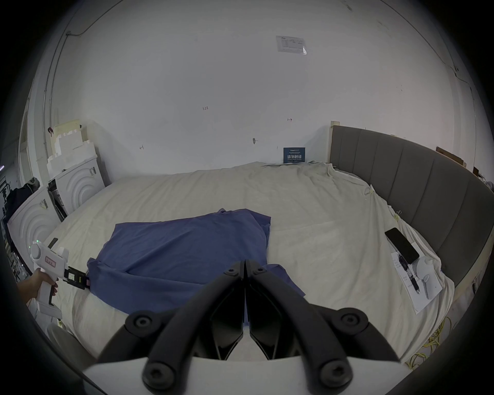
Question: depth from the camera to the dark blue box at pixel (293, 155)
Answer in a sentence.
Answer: The camera is 1.093 m from the dark blue box at pixel (293, 155).

